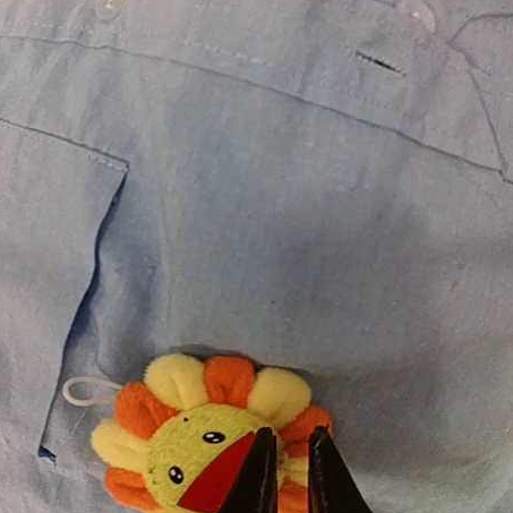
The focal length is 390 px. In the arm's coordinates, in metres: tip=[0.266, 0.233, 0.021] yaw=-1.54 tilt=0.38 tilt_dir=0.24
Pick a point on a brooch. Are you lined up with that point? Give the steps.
Brooch: pixel (194, 439)
Spot straight below the gripper: (291, 441)
Gap right in the picture ≈ -0.024 m
Gap up in the picture ≈ 0.006 m
Picture right, in the arm's axes = (cos(yaw), sin(yaw)) = (cos(-1.54), sin(-1.54)) = (0.031, -1.000)
Picture up, in the arm's axes = (-sin(yaw), cos(yaw)) = (1.000, 0.031)
Move = gap right × picture right + gap up × picture up = -0.024 × (0.031, -1.000) + 0.006 × (1.000, 0.031) = (0.005, 0.024) m
Target = tip + move = (0.266, 0.233) + (0.005, 0.024) = (0.271, 0.257) m
Length of the move = √(0.005² + 0.024²) = 0.025 m
Lined up (within 0.02 m)? 0.025 ≥ 0.02, so no
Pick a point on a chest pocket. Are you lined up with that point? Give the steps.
Chest pocket: pixel (14, 291)
Spot straight below the gripper: (291, 441)
Gap right in the picture ≈ -0.093 m
Gap up in the picture ≈ 0.038 m
Picture right, in the arm's axes = (cos(yaw), sin(yaw)) = (cos(-1.54), sin(-1.54)) = (0.031, -1.000)
Picture up, in the arm's axes = (-sin(yaw), cos(yaw)) = (1.000, 0.031)
Move = gap right × picture right + gap up × picture up = -0.093 × (0.031, -1.000) + 0.038 × (1.000, 0.031) = (0.035, 0.094) m
Target = tip + move = (0.266, 0.233) + (0.035, 0.094) = (0.301, 0.327) m
Length of the move = √(0.035² + 0.094²) = 0.100 m
Lined up (within 0.02 m)? 0.100 ≥ 0.02, so no
